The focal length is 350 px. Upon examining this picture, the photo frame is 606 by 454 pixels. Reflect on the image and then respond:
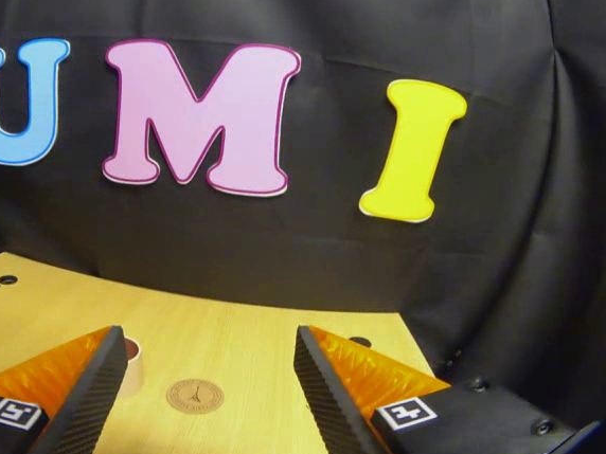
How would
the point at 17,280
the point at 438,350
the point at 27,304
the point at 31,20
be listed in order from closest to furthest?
the point at 31,20
the point at 27,304
the point at 17,280
the point at 438,350

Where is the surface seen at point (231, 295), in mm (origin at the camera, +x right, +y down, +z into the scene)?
(-157, 183, 763)

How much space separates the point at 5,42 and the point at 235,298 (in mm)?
852

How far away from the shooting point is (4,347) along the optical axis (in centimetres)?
42.6

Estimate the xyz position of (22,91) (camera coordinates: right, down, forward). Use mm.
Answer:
(-561, -309, 468)

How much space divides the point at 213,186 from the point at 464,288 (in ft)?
2.176

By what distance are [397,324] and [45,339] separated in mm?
749

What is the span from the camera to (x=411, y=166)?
2.114 ft

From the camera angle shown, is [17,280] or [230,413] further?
[17,280]

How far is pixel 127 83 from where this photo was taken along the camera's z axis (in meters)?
0.507

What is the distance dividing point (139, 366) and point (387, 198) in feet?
1.815

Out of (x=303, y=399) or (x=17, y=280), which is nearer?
(x=303, y=399)

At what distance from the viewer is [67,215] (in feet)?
2.066

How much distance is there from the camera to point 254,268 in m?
0.726

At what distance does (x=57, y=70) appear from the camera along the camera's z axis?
18.49 inches

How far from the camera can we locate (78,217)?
63.6cm

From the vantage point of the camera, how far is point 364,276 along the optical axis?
75.6 centimetres

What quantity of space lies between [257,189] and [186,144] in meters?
0.166

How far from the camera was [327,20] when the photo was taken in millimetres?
512

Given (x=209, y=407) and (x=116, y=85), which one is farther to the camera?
(x=116, y=85)

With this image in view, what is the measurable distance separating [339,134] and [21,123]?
0.661 m

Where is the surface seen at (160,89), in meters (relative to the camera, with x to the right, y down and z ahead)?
(-0.246, -0.280, 0.524)

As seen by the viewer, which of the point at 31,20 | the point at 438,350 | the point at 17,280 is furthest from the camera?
the point at 438,350
